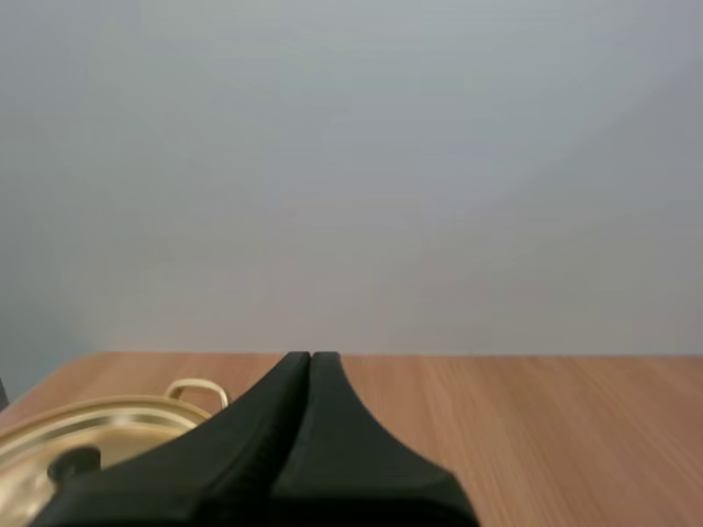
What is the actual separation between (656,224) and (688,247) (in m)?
0.050

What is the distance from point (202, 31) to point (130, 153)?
146 millimetres

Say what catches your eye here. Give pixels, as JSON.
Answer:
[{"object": "black knob", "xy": [76, 464]}, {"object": "loop side handle", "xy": [199, 389]}]

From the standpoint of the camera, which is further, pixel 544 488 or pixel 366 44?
pixel 366 44

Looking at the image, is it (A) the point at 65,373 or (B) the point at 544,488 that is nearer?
(B) the point at 544,488

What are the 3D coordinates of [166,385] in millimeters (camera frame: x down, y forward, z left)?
(131, 449, 204)

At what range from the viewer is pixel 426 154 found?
0.447 metres

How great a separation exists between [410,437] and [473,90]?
1.111 feet

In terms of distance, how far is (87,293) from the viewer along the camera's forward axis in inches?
19.73

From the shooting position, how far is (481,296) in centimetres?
50.0

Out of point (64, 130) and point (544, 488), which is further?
point (64, 130)

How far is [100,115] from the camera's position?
1.420 feet

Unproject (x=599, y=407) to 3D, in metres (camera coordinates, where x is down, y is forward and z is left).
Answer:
(0.143, 0.415, -0.235)

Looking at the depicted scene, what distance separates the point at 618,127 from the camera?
43.8 cm

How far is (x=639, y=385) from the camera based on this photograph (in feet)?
1.479

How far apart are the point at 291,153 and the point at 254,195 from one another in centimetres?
6.2

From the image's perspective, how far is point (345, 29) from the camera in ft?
1.338

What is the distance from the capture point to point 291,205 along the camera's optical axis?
1.527ft
